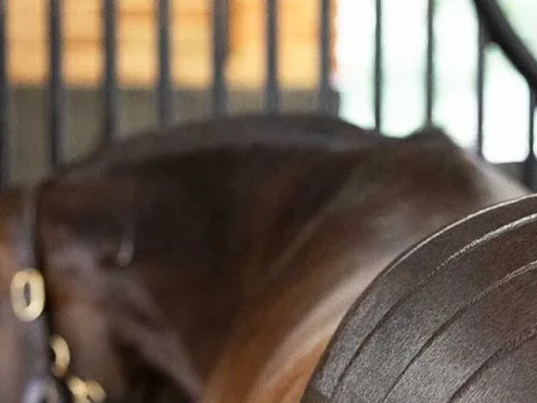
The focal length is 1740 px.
(1) Wider than 0.09 m? I mean the brass halter buckle @ column 28, row 294.
Solution: no
(2) please estimate depth for the brass halter buckle @ column 28, row 294
[m]
Solution: 2.16
